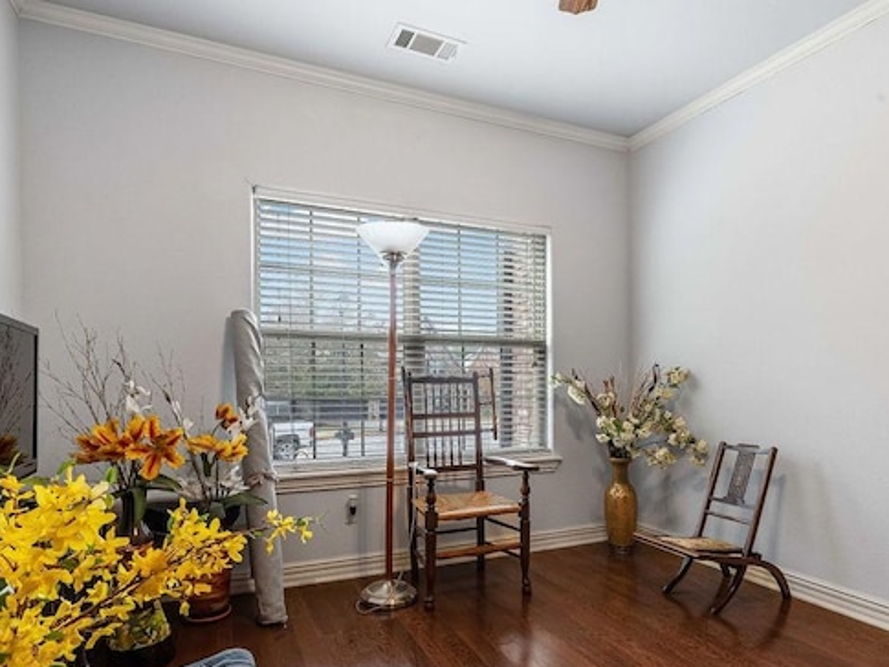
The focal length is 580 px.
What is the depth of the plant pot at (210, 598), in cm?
256.2
